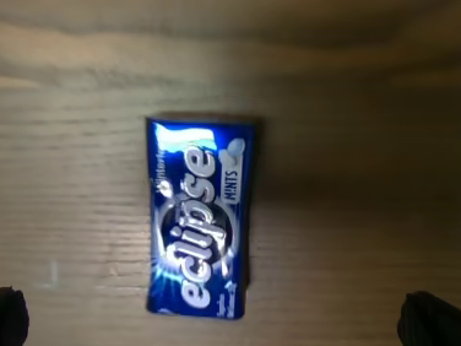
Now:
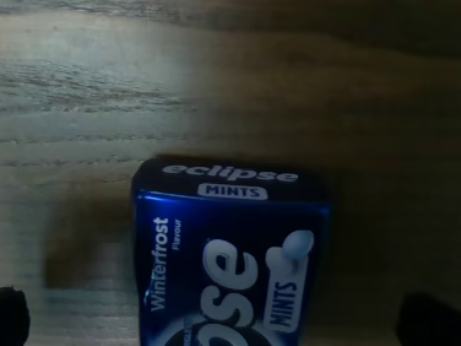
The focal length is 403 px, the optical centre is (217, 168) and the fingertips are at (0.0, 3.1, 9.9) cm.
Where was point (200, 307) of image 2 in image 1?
[184, 189]
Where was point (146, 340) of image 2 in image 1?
[154, 212]
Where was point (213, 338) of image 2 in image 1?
[192, 209]
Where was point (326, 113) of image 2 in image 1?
[256, 84]
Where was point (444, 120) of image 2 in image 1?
[325, 86]
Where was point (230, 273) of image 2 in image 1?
[199, 166]
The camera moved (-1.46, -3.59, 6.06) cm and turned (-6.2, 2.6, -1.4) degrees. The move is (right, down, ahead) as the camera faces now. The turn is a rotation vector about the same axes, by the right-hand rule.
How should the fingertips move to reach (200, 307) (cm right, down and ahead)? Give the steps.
Match in image 1: (184, 189)
Lens distortion: small
Without the rotation = (184, 189) rotated by (6.2, -2.6, 1.4) degrees = (166, 144)
Parallax in y = 144 - 307 = -163 px
Pixels from centre = 144 - 168 = -24 px
Depth = (focal length × move down - pixels from centre × move ahead) / parallax = (403 × (-3.59) - (-24) × 6.06) / (-163) = (-1446.77 - (-145.44)) / (-163) = -1301.33 / (-163) = 8.0 cm
Right of the camera = (x - centre x) × depth / focal length = (200 - 217) × 8.0 / 403 = -0.3 cm
Down from the camera = (y - centre y) × depth / focal length = (307 - 168) × 8.0 / 403 = 2.8 cm
From the fingertips = (right, down, depth) - fingertips = (-0.3, 2.8, 8.0) - (0.0, 3.1, 9.9) = (-0.3, -0.3, -1.9) cm
Between the fingers? maybe
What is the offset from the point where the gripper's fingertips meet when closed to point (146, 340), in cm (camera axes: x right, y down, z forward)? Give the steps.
Match in image 1: (154, 212)
Lens distortion: small
Without the rotation = (154, 212) rotated by (6.2, -2.6, 1.4) degrees = (135, 167)
Parallax in y = 167 - 340 = -173 px
Pixels from centre = 167 - 168 = -1 px
Depth = (focal length × move down - pixels from centre × move ahead) / parallax = (403 × (-3.59) - (-1) × 6.06) / (-173) = (-1446.77 - (-6.06)) / (-173) = -1440.71 / (-173) = 8.3 cm
Right of the camera = (x - centre x) × depth / focal length = (146 - 217) × 8.3 / 403 = -1.5 cm
Down from the camera = (y - centre y) × depth / focal length = (340 - 168) × 8.3 / 403 = 3.5 cm
From the fingertips = (right, down, depth) - fingertips = (-1.5, 3.5, 8.3) - (0.0, 3.1, 9.9) = (-1.5, 0.4, -1.6) cm
Between the fingers? yes
